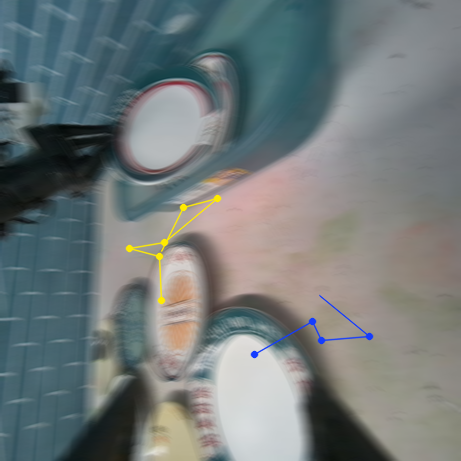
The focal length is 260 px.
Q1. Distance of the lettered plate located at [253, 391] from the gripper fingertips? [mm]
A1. 210

